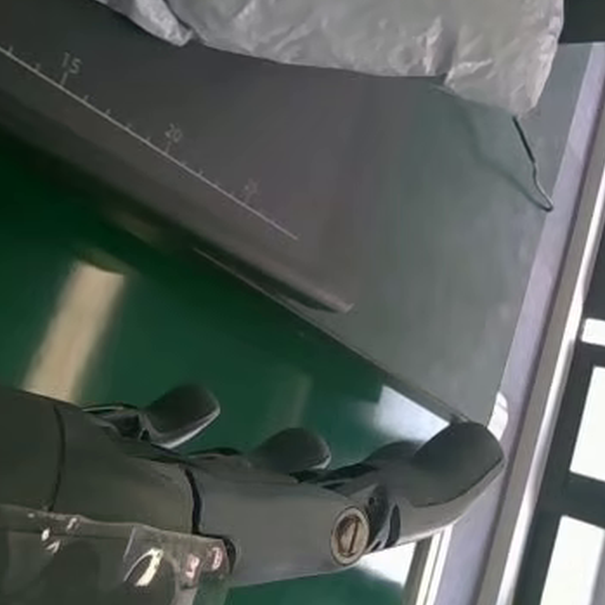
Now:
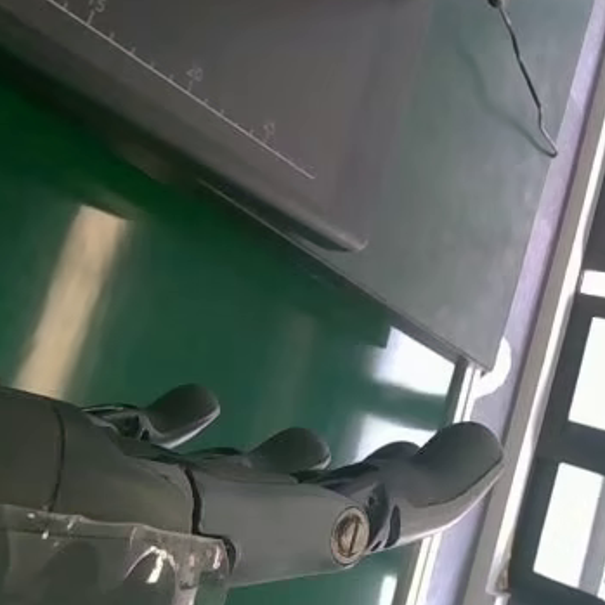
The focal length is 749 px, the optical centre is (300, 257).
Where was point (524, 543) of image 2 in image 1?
[525, 599]
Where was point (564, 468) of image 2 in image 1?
[566, 522]
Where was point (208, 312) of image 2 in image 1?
[190, 373]
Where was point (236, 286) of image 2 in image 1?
[220, 346]
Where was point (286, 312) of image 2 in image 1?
[272, 372]
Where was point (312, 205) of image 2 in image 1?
[297, 266]
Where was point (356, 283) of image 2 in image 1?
[344, 342]
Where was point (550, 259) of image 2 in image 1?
[549, 309]
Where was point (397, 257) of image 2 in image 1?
[388, 315]
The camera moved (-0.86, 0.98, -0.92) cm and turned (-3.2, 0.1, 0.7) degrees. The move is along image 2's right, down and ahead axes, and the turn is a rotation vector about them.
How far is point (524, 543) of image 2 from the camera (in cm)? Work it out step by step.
Match in image 1: (525, 599)
Lens distortion: small
Corrected for the turn = (525, 599) rotated by (3.2, -0.1, -0.7) degrees = (522, 547)
Shift in y = 547 − 543 = 4 px, too small to triangulate
Depth ≈ 259.9 cm
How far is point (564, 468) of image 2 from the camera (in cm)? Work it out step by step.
Match in image 1: (566, 522)
Lens distortion: small
Corrected for the turn = (566, 522) rotated by (3.2, -0.1, -0.7) degrees = (563, 472)
Shift in y = 472 − 468 = 4 px, too small to triangulate
Depth ≈ 263.2 cm
